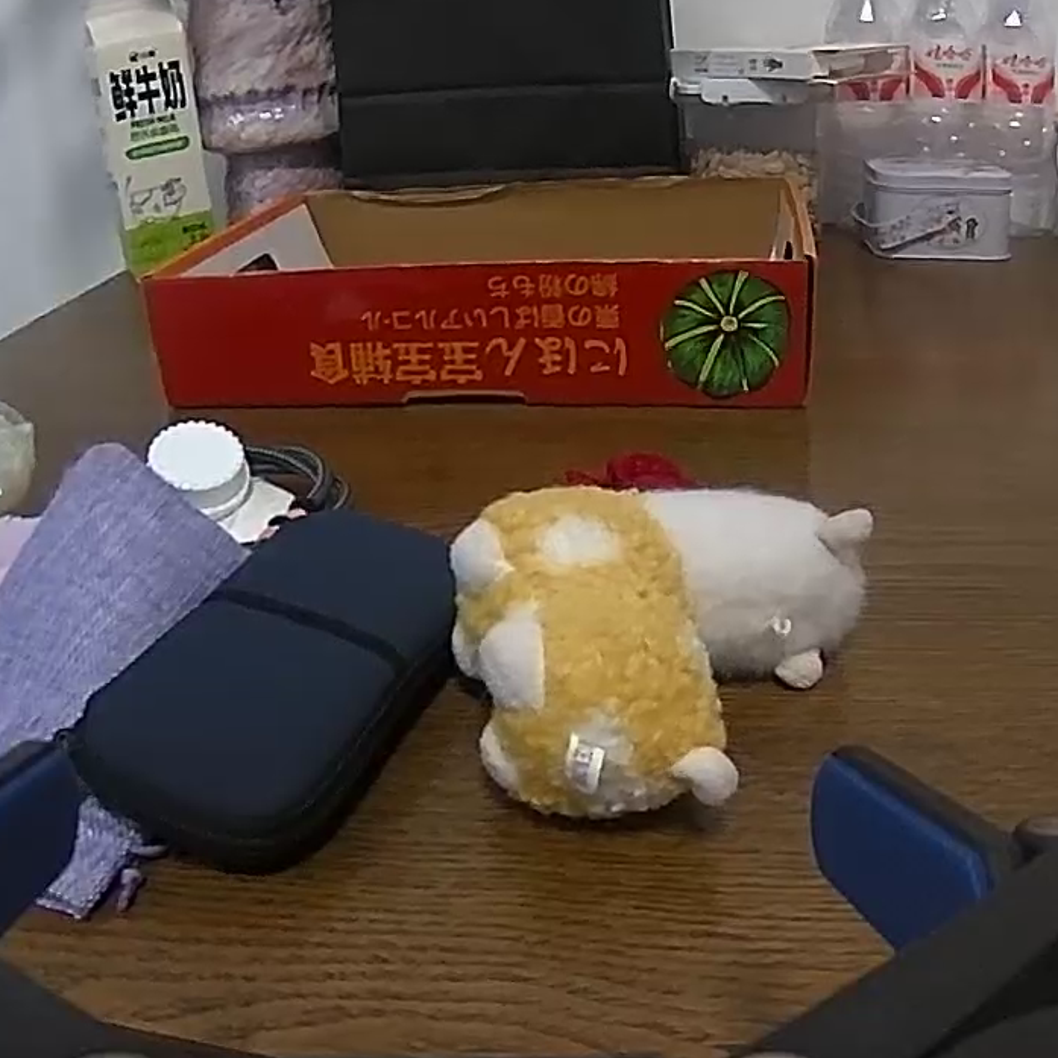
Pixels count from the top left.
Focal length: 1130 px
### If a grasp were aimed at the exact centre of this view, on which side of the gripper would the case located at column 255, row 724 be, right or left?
left

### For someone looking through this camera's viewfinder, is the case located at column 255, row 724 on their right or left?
left

